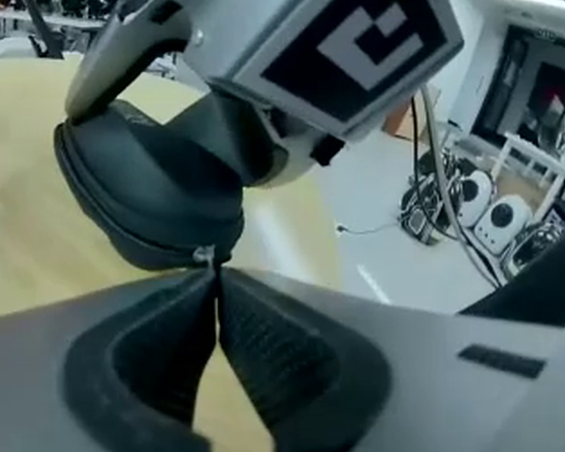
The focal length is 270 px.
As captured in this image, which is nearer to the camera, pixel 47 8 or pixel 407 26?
pixel 407 26

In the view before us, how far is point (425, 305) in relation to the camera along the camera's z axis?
1342mm

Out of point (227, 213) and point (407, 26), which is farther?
point (227, 213)

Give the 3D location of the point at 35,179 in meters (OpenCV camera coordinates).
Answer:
(-0.168, -0.021, 0.138)

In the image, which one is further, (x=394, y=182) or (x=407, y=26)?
(x=394, y=182)

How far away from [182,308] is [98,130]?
11.1 cm

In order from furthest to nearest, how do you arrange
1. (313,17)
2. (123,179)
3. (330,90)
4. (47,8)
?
1. (47,8)
2. (123,179)
3. (330,90)
4. (313,17)

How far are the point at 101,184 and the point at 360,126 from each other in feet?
0.42

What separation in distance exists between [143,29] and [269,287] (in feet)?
0.41

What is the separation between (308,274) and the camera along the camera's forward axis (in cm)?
18.2

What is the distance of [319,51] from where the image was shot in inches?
2.72

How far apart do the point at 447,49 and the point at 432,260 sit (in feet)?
5.80

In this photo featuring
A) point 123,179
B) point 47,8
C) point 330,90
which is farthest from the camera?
point 47,8

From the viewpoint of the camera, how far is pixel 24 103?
7.36 inches

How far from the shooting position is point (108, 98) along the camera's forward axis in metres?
0.12

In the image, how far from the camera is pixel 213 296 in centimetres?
9.5

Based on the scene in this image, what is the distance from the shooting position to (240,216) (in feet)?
0.47

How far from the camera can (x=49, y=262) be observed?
0.11 m

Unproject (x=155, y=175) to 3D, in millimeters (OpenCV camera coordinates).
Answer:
(-60, -22, 120)

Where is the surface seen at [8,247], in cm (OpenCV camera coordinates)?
(-13.8, 2.3, 10.1)

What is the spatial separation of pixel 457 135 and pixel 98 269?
564.5 centimetres

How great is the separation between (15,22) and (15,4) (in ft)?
1.16

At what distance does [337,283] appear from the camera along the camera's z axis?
7.33 inches
